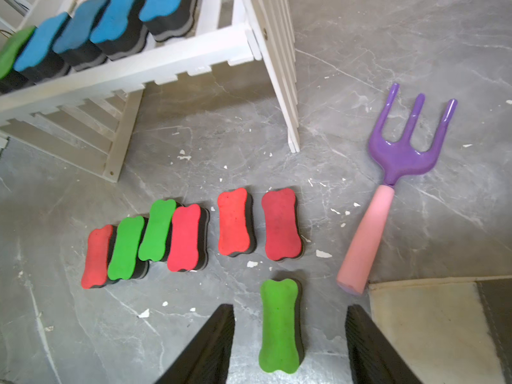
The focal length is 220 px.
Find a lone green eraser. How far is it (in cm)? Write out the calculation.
Location: (279, 325)
Opposite edges: (262, 325), (300, 326)
Apparent size = √((300 − 262)² + (326 − 325)²) = 38 px
Real size ≈ 3.4 cm
Distance from the camera = focal length × real size ÷ apparent size = 220 × 3.4 ÷ 38 = 19.7 cm
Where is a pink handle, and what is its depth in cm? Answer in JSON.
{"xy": [367, 242], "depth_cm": 20.2}
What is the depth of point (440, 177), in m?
0.23
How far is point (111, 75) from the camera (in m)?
0.17
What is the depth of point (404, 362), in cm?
6.3
